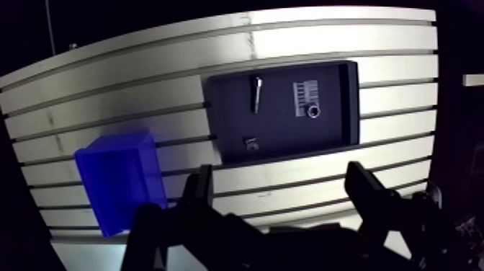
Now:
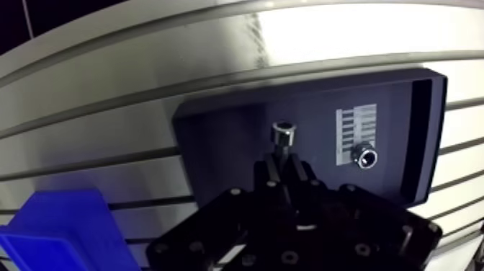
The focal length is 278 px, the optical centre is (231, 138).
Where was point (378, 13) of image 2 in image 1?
[316, 30]
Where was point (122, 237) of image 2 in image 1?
[159, 169]
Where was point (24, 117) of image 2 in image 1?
[105, 82]
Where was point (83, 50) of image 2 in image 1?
[155, 45]
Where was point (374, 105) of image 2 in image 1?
[316, 81]
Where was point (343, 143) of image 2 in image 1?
[299, 102]
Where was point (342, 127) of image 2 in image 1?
[297, 93]
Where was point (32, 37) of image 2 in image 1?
[120, 33]
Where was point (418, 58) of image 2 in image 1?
[344, 55]
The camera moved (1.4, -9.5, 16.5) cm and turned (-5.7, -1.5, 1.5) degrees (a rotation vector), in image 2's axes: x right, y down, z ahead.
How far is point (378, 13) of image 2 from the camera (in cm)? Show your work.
Same point in image 1: (316, 30)
Lens distortion: too large to triangulate
Depth by eye ≈ 17.0 cm
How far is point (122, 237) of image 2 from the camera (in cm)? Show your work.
Same point in image 1: (159, 169)
Lens distortion: too large to triangulate
Depth by eye ≈ 26.6 cm
